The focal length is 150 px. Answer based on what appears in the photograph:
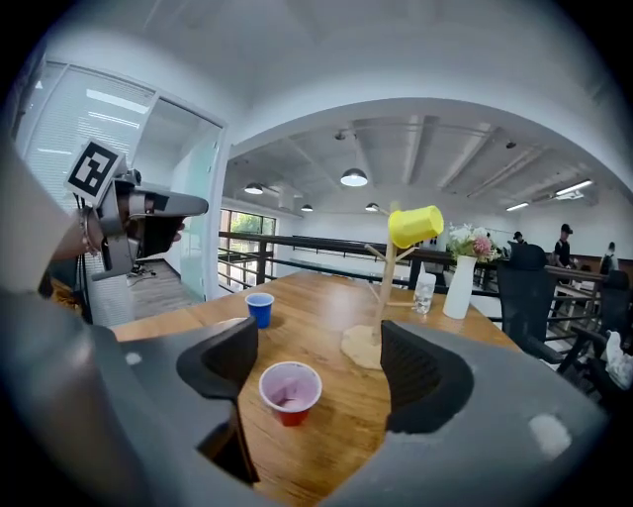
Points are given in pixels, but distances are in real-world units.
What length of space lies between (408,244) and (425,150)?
4.744 metres

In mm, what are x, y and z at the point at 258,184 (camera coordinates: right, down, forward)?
(-1588, -1711, 3770)

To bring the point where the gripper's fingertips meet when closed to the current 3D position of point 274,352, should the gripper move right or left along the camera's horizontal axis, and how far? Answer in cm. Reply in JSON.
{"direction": "left", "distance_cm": 8.2}

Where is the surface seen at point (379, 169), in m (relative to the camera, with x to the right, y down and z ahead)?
(2.187, -2.692, 4.643)

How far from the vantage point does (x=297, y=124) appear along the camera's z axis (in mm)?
1242

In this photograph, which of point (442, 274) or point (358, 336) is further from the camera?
point (442, 274)

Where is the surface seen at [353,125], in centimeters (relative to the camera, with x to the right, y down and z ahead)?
(78.9, -259.6, 261.5)

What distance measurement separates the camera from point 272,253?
288.98 inches

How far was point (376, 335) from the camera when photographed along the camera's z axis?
0.295 metres

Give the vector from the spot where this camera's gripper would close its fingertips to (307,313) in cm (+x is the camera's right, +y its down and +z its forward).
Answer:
(-2.3, 15.9, 34.5)

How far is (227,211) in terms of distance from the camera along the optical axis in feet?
16.982

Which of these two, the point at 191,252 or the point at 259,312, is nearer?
the point at 259,312

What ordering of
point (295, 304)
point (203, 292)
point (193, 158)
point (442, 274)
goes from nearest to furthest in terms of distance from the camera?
point (295, 304) < point (203, 292) < point (193, 158) < point (442, 274)

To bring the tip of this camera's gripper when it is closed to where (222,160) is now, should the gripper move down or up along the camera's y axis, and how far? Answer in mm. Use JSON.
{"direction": "up", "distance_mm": 1097}

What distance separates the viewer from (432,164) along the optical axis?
3623mm

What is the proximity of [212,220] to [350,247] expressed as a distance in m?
1.562

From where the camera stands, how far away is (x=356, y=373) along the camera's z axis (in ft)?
0.748

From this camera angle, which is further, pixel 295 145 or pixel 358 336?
pixel 295 145

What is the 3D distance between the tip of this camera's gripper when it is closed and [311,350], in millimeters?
254

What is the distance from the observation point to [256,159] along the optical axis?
13.186ft

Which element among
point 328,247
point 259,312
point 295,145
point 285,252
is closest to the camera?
point 259,312

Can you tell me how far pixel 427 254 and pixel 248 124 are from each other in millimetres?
2346

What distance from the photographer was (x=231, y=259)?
17.492 ft

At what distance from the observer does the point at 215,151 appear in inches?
55.59

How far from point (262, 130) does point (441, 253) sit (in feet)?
6.631

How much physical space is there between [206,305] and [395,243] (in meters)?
0.554

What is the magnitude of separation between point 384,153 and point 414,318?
15.331 feet
